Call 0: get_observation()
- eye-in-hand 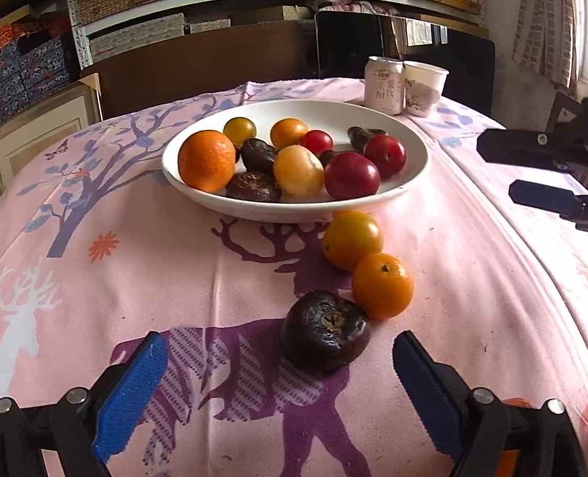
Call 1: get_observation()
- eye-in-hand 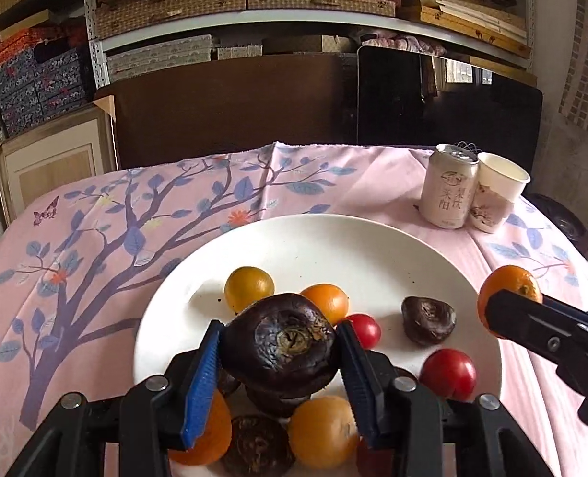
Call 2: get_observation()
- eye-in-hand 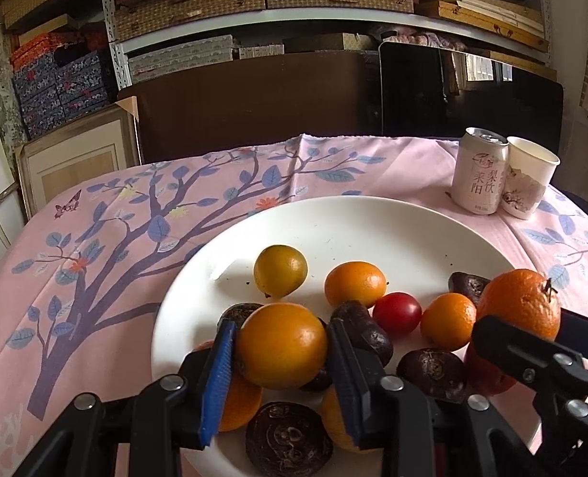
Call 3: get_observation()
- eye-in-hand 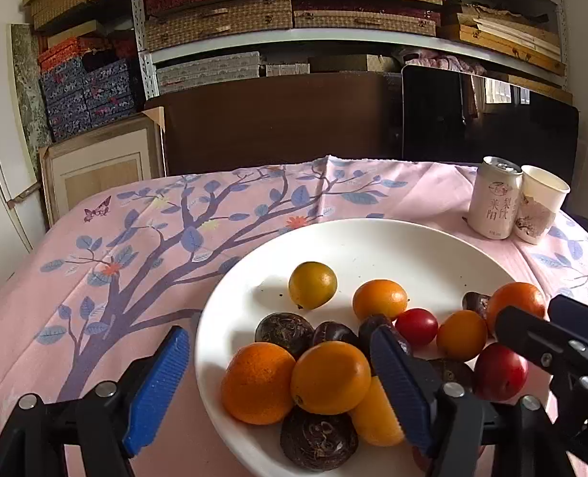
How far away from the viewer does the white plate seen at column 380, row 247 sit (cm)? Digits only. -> 27.4
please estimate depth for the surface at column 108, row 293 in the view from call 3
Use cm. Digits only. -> 25.9
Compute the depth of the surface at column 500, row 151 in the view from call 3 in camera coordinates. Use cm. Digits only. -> 92.7
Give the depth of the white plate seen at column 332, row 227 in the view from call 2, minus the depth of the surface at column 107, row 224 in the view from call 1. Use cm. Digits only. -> -7.1
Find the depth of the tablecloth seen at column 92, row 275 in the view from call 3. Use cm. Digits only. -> 28.2
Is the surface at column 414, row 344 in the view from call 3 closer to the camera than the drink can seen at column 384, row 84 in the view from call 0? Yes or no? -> yes
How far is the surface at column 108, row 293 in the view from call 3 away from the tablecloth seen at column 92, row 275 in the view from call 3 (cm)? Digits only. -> 4.9
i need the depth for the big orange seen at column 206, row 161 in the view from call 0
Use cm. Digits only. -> 18.8
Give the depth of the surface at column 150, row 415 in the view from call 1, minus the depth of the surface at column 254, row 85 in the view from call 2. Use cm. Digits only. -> -84.2
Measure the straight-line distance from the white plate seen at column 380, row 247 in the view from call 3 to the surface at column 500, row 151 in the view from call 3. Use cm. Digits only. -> 104.8
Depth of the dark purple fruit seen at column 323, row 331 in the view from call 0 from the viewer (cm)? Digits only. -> 13.3
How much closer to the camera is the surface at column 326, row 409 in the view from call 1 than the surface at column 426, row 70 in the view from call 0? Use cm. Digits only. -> 23.2
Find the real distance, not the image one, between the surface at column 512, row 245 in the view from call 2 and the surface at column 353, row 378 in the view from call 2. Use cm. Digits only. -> 26.7
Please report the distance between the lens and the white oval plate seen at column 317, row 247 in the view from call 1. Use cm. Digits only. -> 27.1
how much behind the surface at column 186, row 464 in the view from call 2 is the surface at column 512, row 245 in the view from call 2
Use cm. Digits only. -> 12.7
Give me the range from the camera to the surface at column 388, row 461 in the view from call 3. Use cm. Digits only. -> 12.2
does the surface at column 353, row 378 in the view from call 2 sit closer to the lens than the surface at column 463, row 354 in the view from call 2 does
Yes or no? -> yes
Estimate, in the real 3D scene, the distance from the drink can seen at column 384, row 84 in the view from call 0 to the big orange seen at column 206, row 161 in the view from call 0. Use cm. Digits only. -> 32.9
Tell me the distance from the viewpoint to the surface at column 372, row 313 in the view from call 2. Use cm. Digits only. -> 17.2
